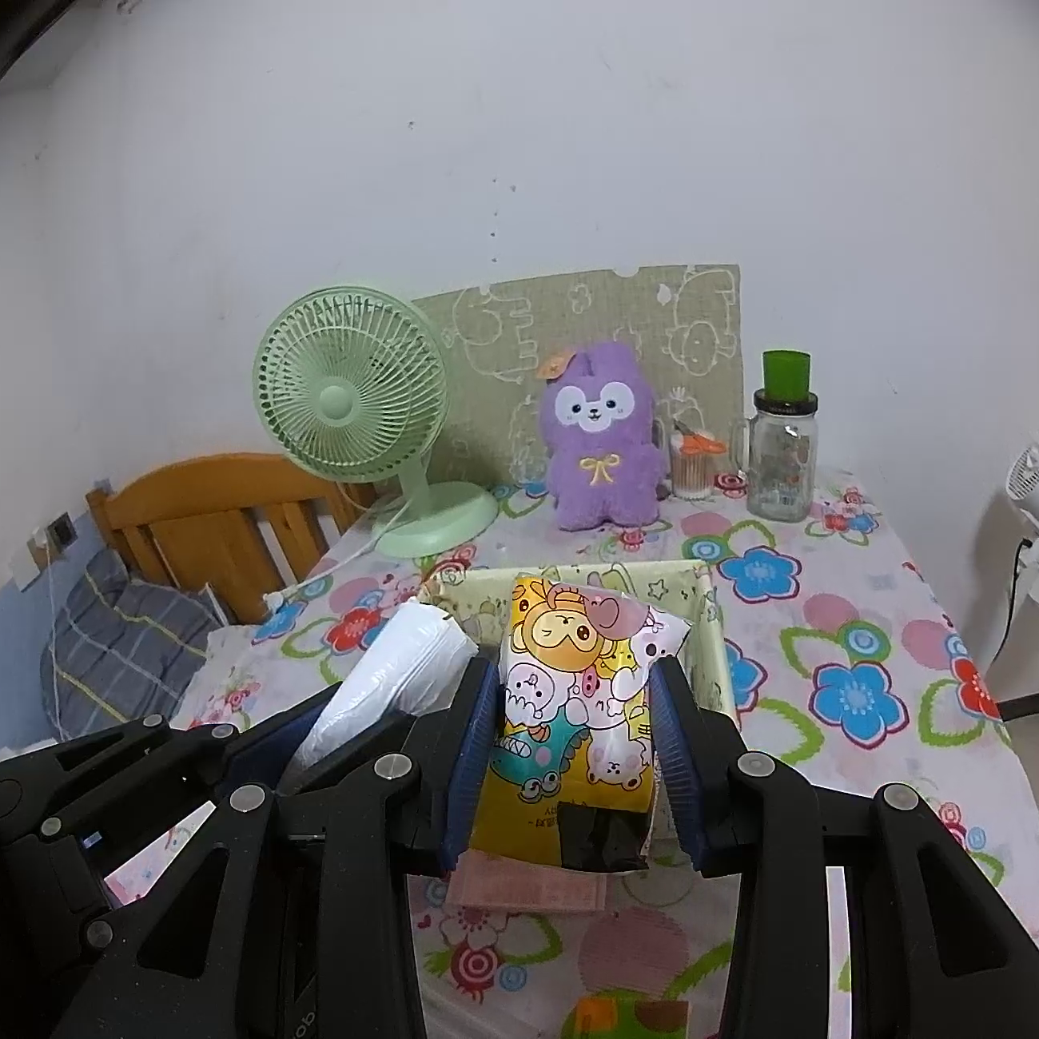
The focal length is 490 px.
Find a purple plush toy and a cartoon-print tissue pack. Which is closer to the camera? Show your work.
Purple plush toy: at (596, 412), depth ≈ 53.4 cm
Cartoon-print tissue pack: at (569, 784), depth ≈ 10.8 cm
Compare the depths: 10.8 < 53.4
Answer: cartoon-print tissue pack
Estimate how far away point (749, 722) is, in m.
0.311
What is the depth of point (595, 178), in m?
0.465
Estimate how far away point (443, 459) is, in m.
0.696
